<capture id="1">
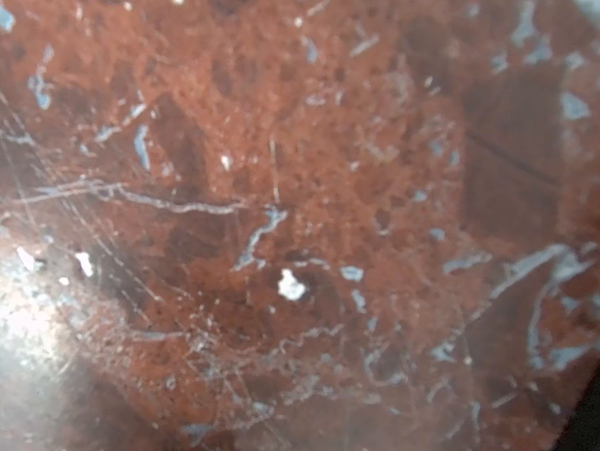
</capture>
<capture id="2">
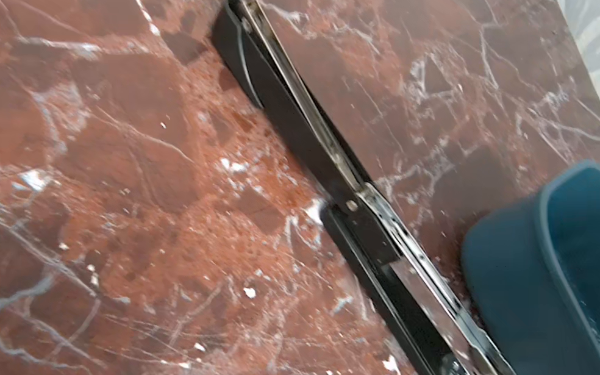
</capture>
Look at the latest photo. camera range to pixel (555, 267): 11.6 in.
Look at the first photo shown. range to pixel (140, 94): 2.9 in.
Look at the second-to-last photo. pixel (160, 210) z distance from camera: 3.0 in.
